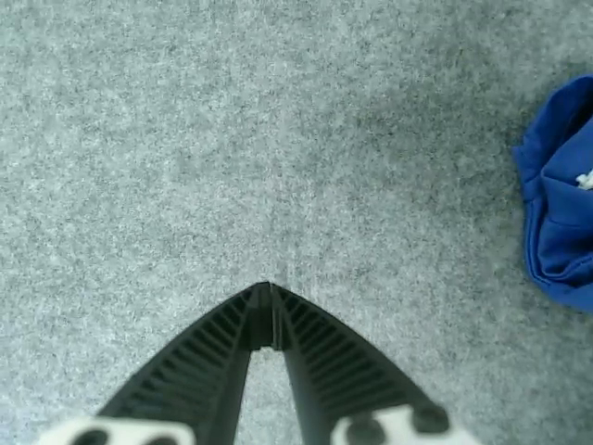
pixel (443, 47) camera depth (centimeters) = 21
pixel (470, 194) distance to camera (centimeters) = 22
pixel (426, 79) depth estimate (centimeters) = 21
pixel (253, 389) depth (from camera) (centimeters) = 24
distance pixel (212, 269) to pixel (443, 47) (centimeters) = 17
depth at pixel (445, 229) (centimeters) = 22
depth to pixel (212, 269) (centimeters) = 24
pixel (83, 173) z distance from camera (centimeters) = 24
